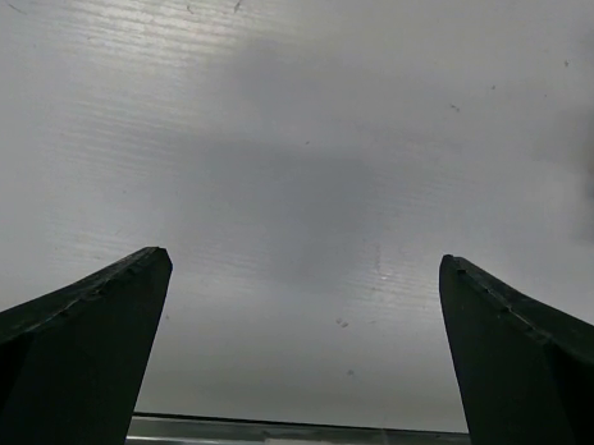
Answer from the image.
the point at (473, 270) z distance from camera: 5 in
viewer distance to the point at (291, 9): 11 in
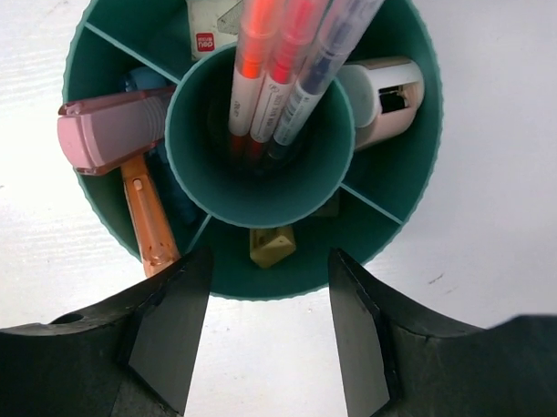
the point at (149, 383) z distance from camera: 3 in
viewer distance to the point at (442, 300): 11 in
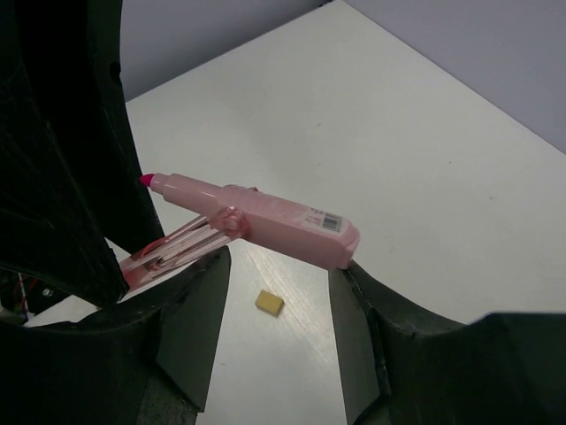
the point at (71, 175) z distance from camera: 5 in
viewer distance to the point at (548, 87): 20 in
